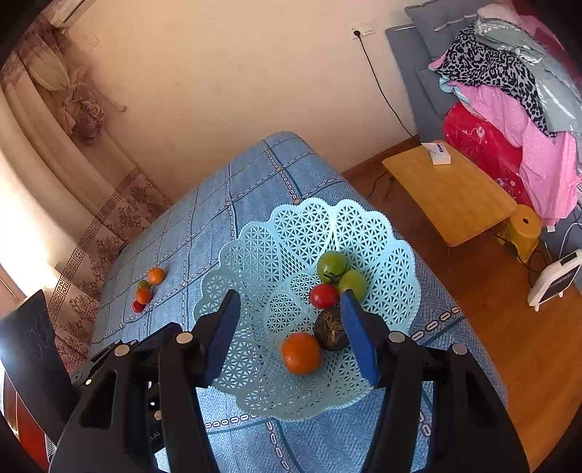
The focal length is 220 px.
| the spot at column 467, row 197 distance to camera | 0.64 m |
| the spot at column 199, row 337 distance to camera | 0.08 m |
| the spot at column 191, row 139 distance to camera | 1.09 m |
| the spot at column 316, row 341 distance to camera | 0.17 m |
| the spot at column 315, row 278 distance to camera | 0.24 m |
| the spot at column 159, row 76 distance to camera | 0.80 m |
